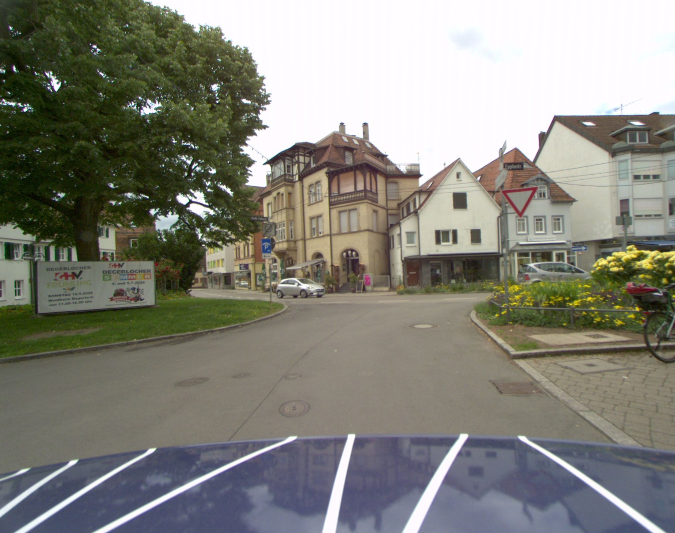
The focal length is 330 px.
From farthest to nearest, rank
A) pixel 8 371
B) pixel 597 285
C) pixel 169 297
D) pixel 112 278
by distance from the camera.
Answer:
1. pixel 169 297
2. pixel 112 278
3. pixel 597 285
4. pixel 8 371

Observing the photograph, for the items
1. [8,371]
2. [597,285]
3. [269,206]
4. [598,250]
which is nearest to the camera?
[8,371]

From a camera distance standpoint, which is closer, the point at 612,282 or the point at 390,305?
the point at 612,282

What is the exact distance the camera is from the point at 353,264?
1220 inches

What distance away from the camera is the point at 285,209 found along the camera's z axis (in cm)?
3459

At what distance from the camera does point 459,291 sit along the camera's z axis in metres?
21.3

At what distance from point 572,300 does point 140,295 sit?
561 inches

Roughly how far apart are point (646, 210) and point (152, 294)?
34.6 metres

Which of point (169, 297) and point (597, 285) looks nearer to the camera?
point (597, 285)

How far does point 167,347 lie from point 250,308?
500cm

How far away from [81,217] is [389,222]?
24.0 m

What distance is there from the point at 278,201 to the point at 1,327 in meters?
27.0

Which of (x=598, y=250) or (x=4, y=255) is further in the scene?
(x=598, y=250)

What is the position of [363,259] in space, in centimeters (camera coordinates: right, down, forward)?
(234, -55, 2841)

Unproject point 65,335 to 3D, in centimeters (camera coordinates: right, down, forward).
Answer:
(-747, 192, 955)

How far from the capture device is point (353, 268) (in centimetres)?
3100

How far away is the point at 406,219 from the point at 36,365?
22734mm

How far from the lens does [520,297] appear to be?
1011 centimetres

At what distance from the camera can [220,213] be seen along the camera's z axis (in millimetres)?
18733

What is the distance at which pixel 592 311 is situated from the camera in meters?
6.56

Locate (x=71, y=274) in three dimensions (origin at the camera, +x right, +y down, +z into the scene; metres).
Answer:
(-9.30, 0.30, 12.16)

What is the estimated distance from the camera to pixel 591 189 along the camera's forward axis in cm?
2764

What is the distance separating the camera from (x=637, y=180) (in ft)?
83.6
